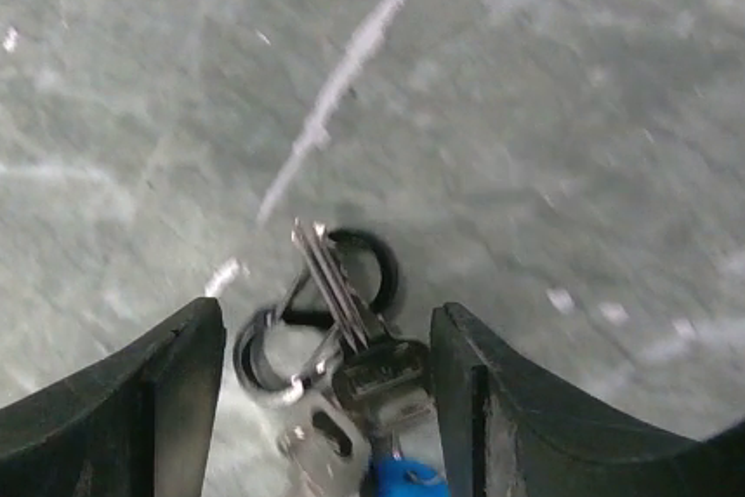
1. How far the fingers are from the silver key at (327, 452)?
3.6 centimetres
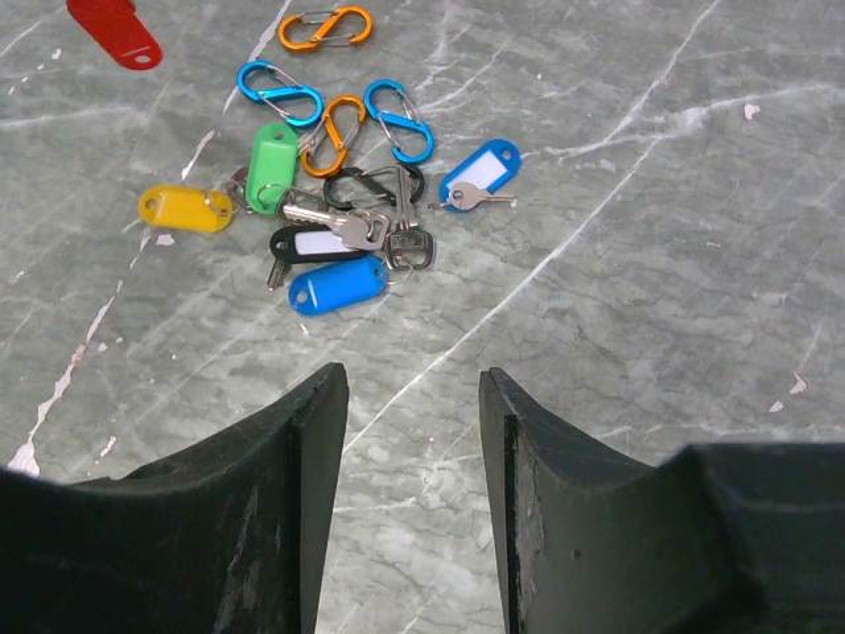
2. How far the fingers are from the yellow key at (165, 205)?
18.8 centimetres
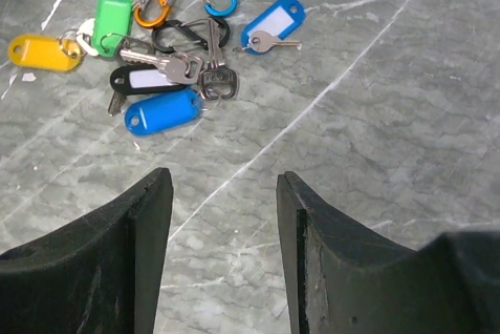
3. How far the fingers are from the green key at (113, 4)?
17.7 centimetres
